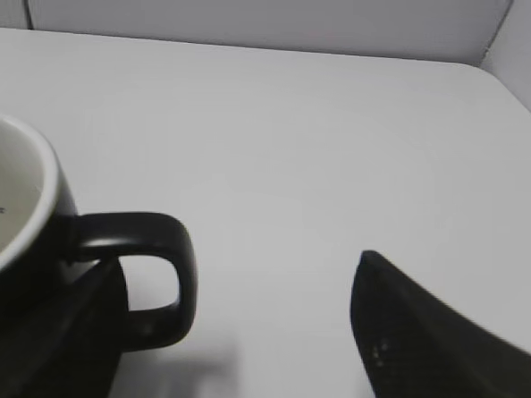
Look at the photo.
**Question:** Tell me the gap between the fingertips and the black mug at column 13, row 268.
**Answer:** Roughly 5.8 cm

